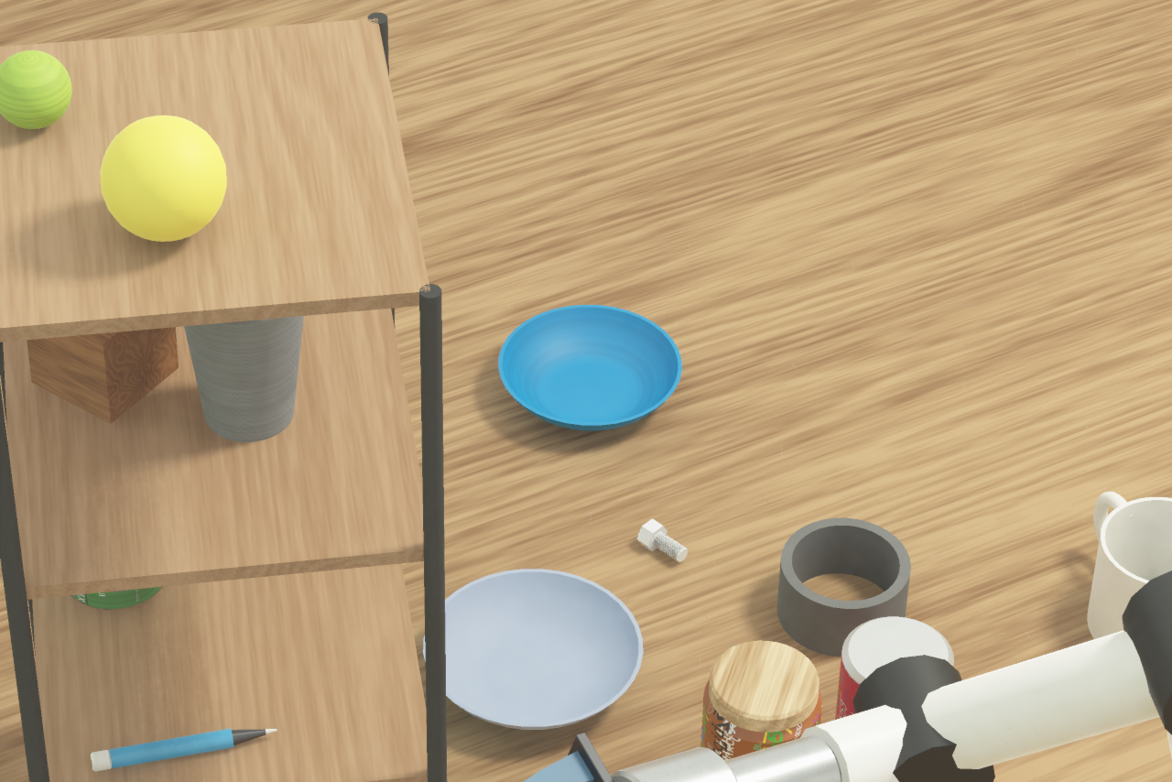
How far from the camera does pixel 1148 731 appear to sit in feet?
7.773

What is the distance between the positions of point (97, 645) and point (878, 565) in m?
0.605

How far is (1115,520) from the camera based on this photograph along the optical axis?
242.0 cm

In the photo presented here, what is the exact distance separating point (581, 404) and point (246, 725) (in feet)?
1.926

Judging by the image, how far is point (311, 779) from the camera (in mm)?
2057

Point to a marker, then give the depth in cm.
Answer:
(173, 747), 206.0 cm

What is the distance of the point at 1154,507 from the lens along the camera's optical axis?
2.430 m

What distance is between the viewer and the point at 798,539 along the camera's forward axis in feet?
7.990

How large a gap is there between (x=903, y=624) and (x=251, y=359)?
1.810ft

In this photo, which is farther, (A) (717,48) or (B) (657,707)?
(A) (717,48)

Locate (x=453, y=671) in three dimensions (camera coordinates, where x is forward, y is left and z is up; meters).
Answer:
(2.383, 0.092, -0.194)

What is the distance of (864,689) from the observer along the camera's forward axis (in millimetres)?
1955

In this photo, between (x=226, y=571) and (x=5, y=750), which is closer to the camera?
(x=226, y=571)

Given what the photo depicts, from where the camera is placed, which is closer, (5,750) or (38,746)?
(38,746)

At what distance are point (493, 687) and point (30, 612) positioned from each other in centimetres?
32.9

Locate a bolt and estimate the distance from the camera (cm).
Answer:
(660, 540), 248.2 cm

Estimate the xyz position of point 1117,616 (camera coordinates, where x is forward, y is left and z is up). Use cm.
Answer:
(239.7, -37.0, -15.7)

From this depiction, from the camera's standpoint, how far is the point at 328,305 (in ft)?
5.931

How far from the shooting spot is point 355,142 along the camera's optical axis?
6.256 ft
